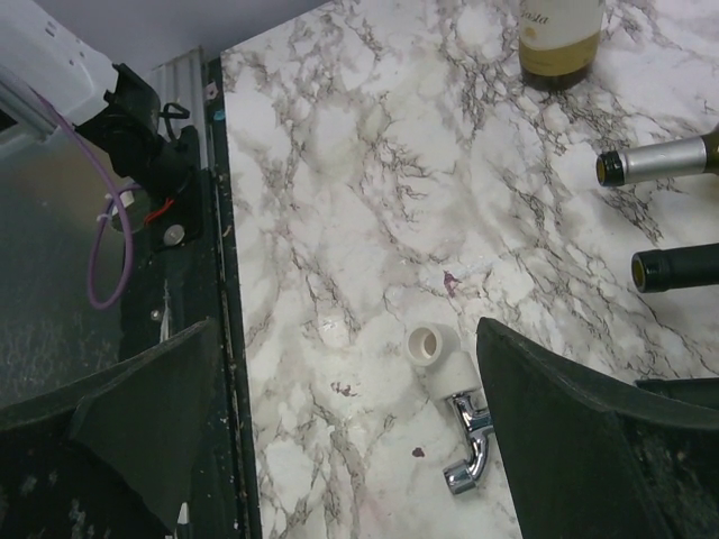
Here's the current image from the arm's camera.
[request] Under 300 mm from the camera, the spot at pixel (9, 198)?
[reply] nope
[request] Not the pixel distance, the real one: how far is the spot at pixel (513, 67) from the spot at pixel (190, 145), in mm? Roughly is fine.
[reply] Best guess: 424 mm.
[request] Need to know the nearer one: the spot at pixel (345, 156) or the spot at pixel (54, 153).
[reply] Closer: the spot at pixel (345, 156)
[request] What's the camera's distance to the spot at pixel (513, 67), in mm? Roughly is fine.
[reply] I'd estimate 494 mm.
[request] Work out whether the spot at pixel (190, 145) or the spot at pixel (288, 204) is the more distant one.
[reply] I'd go with the spot at pixel (190, 145).
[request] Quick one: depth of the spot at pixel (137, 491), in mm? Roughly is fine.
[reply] Its depth is about 96 mm.
